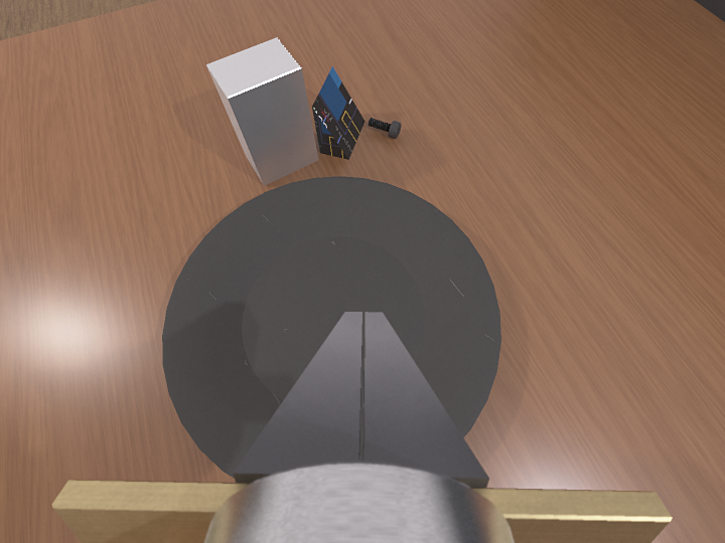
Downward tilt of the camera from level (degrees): 65 deg
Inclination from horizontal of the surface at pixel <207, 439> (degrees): 16 deg
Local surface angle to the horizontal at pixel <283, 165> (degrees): 90 deg
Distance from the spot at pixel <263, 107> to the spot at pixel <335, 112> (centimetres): 7.8 cm
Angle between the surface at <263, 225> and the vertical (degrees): 74 deg
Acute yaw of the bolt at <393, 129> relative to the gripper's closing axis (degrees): 24 deg
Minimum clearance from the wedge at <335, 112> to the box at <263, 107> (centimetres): 0.5 cm
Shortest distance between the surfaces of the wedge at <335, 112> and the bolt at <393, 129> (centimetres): 0.8 cm
